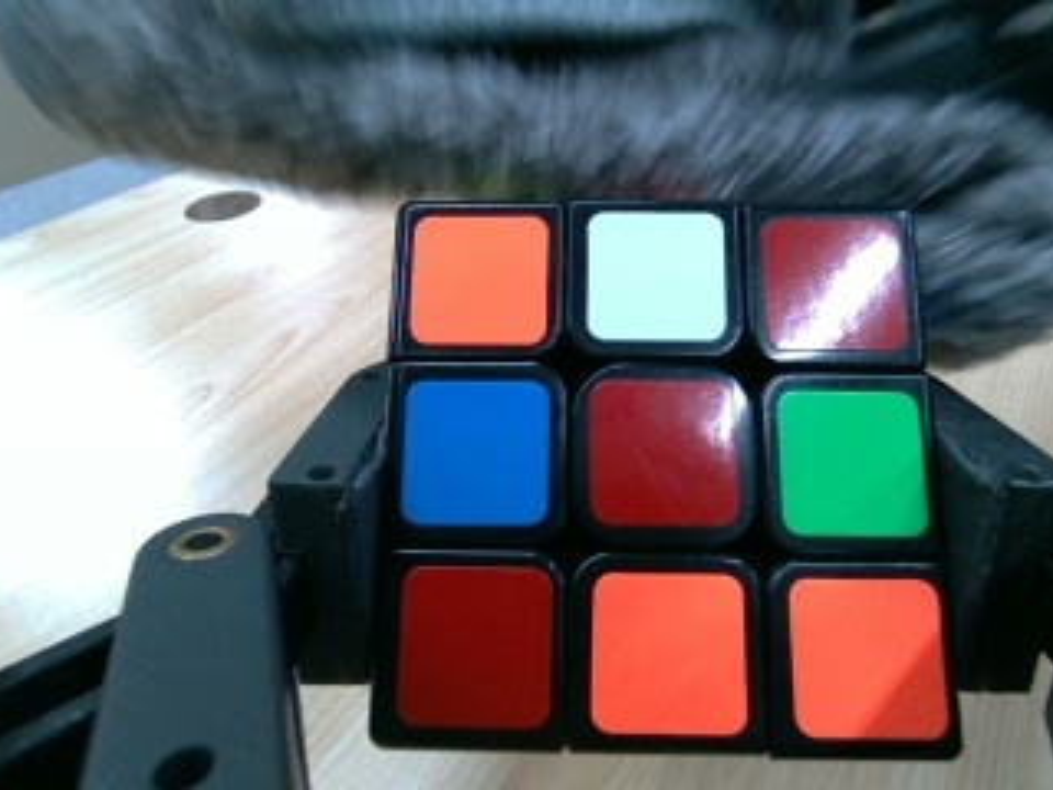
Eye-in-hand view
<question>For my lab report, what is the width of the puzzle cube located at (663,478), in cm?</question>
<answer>6.1 cm</answer>
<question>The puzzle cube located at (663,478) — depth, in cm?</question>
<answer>8.0 cm</answer>
